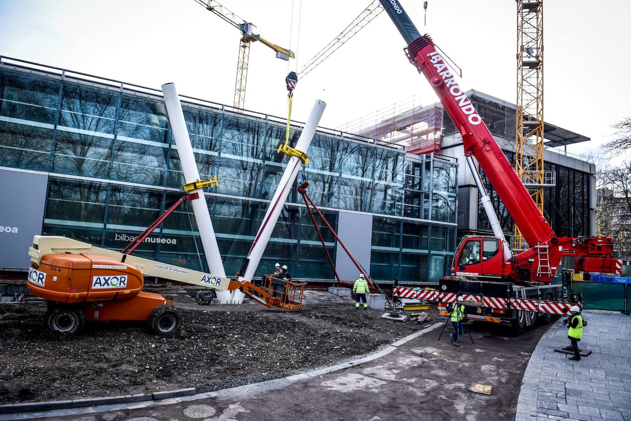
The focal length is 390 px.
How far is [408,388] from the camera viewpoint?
749cm

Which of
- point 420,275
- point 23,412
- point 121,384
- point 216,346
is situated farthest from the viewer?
point 420,275

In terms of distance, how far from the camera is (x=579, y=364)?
9.16 meters

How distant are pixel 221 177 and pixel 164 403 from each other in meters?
15.4

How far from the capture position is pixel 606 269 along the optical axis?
1271 cm

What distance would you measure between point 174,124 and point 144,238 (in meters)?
5.04

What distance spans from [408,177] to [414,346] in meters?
17.5

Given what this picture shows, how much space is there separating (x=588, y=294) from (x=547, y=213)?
69.7 ft

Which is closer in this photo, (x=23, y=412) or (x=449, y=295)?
(x=23, y=412)

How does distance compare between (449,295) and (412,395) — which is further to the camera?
(449,295)

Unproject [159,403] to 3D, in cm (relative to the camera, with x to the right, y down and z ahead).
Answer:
(-246, 305, 612)

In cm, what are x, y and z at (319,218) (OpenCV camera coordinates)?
(26, 49, 2300)

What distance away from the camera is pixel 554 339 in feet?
39.5

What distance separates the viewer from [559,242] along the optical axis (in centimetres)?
1270

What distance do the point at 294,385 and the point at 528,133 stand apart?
36.2m

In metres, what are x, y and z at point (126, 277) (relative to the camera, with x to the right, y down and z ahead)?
(-4.46, 1.58, 9.20)

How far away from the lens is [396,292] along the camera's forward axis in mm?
14117

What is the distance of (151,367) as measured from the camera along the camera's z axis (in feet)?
25.0

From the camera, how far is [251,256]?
51.7ft

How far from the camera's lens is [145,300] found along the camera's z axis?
32.0 feet

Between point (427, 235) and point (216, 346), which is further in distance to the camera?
point (427, 235)

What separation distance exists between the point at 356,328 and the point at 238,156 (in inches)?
471

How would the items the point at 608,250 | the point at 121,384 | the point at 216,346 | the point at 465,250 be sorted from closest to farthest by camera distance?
the point at 121,384 < the point at 216,346 < the point at 608,250 < the point at 465,250
